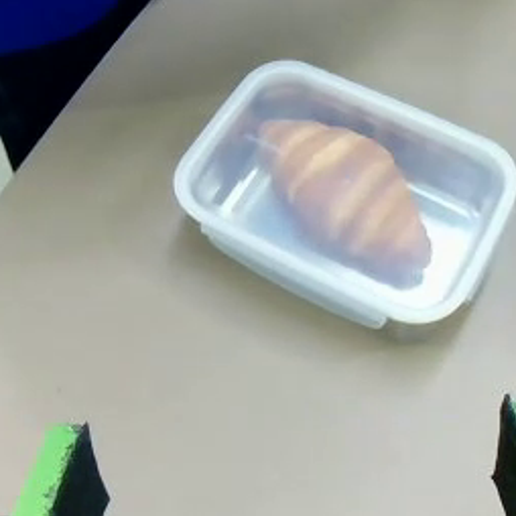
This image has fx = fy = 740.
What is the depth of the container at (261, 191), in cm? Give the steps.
Actual size ≈ 19.6 cm
Opposite edges: (201, 134), (487, 260)
Apparent size = √((487 - 201)² + (260 - 134)²) = 313 px
Depth = focal length · actual size / apparent size = 740 · 19.6 / 313 = 46.3 cm
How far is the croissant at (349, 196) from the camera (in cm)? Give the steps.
Actual size ≈ 12.1 cm
Opposite edges: (306, 122), (397, 278)
Apparent size = √((397 - 306)² + (278 - 122)²) = 181 px
Depth = focal length · actual size / apparent size = 740 · 12.1 / 181 = 49.5 cm
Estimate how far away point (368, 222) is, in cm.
45.4
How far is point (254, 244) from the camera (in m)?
0.437
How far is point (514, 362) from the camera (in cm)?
43.3
